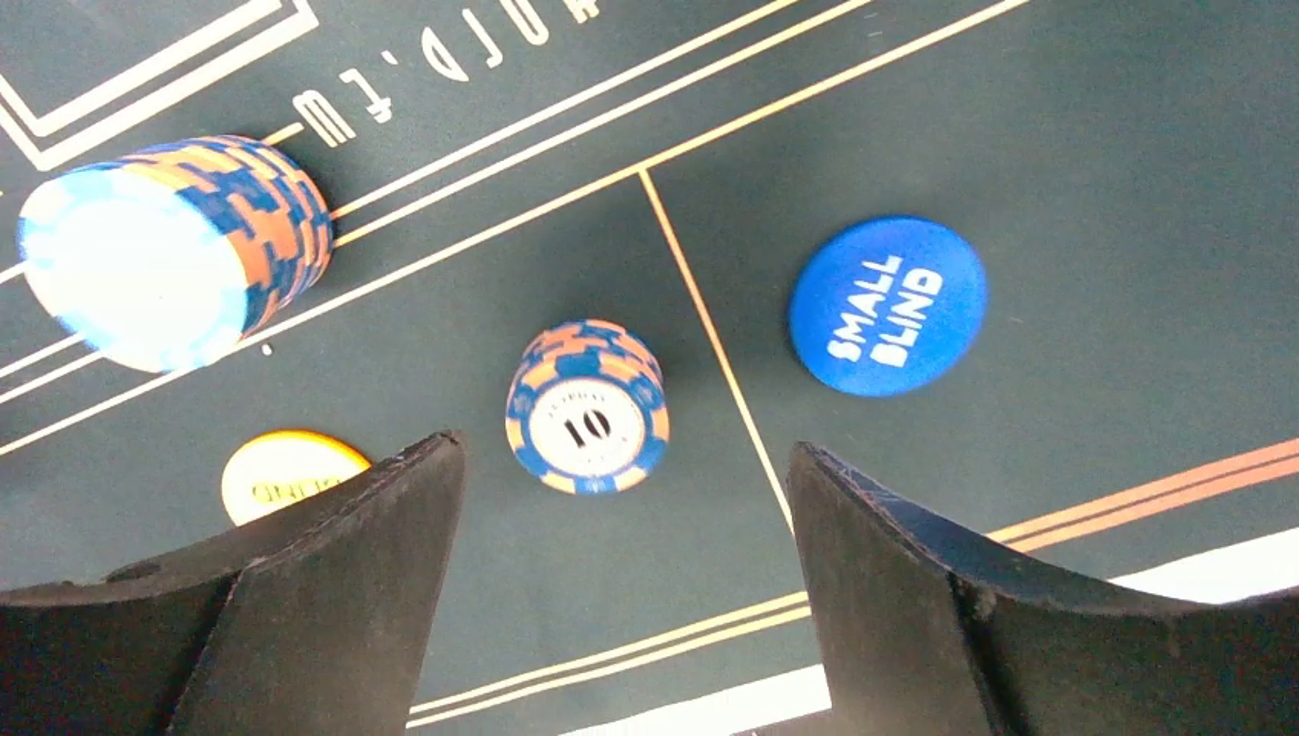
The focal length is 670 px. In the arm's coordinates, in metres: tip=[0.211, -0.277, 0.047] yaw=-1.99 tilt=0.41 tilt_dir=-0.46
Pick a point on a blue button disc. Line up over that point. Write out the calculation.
Blue button disc: pixel (890, 290)
Where the gripper would land: (624, 419)
Error right in the picture ≈ 0.067 m
Error up in the picture ≈ 0.027 m
Picture right, in the arm's axes = (cos(yaw), sin(yaw)) = (cos(-1.99), sin(-1.99)) = (-0.407, -0.913)
Picture up, in the arm's axes = (-sin(yaw), cos(yaw)) = (0.913, -0.407)
Move = error right · picture right + error up · picture up = 0.067 · (-0.407, -0.913) + 0.027 · (0.913, -0.407) = (-0.003, -0.072) m
New position = tip + move = (0.211, -0.277) + (-0.003, -0.072) = (0.208, -0.349) m
Length of the move = √((-0.003)² + (-0.072)²) = 0.072 m
Already lined up (within 0.02 m)? 0.072 ≥ 0.02, so no
